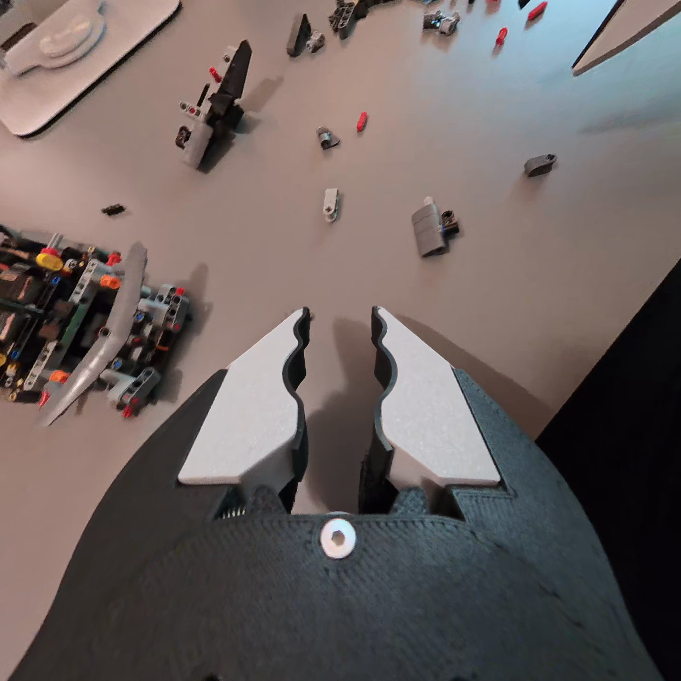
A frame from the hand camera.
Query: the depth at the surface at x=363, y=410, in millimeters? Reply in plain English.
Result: 158 millimetres.
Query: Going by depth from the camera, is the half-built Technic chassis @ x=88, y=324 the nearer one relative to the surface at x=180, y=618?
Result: Nope
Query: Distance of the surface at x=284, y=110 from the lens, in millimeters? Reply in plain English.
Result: Close to 233 millimetres.
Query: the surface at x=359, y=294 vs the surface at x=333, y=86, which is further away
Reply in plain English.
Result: It would be the surface at x=333, y=86.
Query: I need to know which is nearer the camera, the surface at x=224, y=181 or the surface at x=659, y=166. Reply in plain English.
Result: The surface at x=659, y=166 is nearer the lens.
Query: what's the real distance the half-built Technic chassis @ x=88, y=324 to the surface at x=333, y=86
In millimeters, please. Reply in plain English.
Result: Best guess: 257 millimetres.
